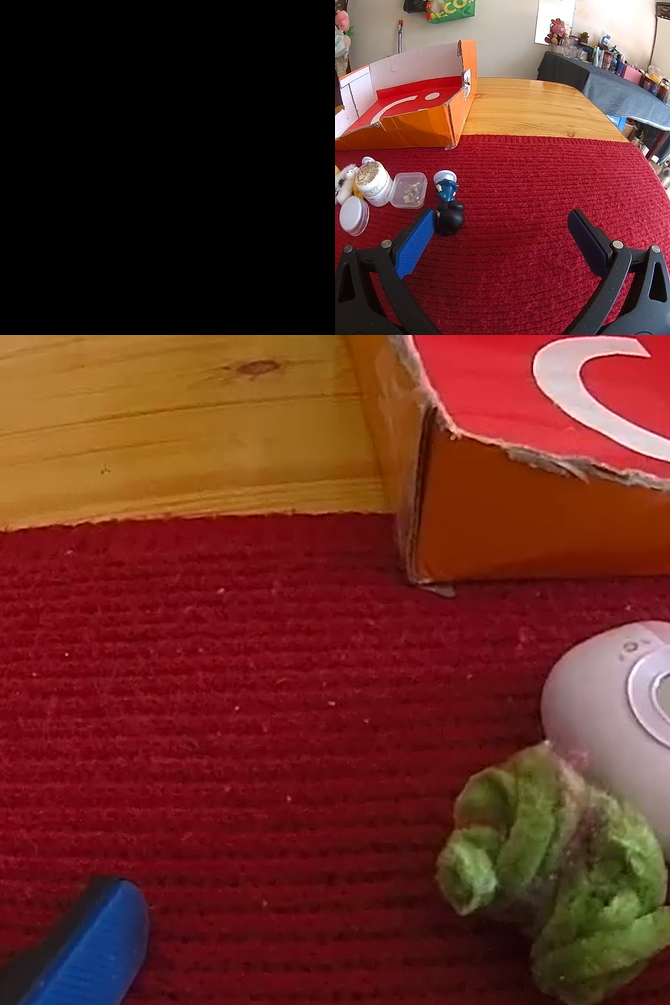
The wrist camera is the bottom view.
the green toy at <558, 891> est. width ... 0.03 m
